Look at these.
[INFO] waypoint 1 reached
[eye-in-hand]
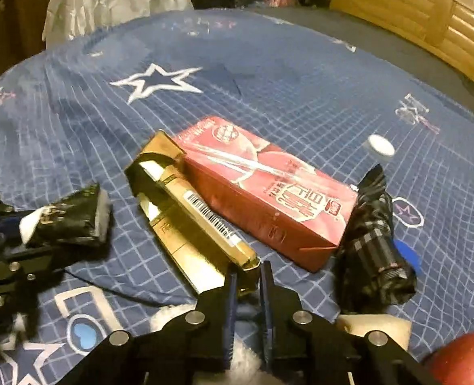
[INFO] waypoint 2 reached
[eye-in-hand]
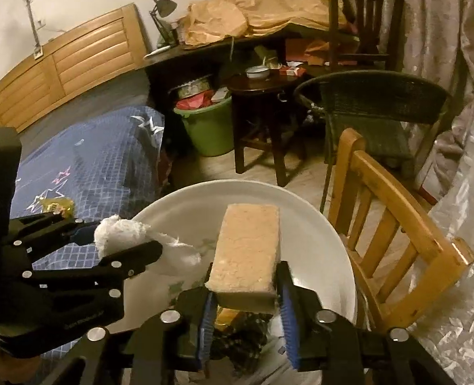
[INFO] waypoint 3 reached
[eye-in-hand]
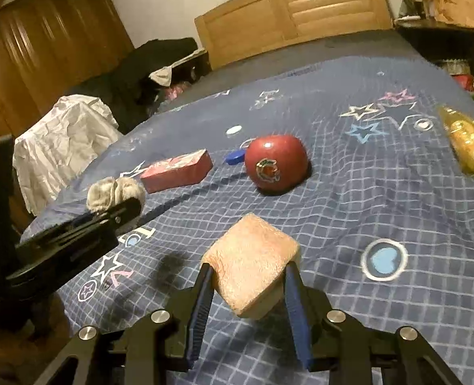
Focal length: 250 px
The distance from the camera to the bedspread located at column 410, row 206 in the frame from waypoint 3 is 0.19m.
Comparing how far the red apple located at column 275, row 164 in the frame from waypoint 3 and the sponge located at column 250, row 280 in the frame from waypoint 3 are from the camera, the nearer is the sponge.
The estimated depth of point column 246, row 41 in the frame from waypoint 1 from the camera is 0.49m.
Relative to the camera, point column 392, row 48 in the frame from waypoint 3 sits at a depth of 0.80m.
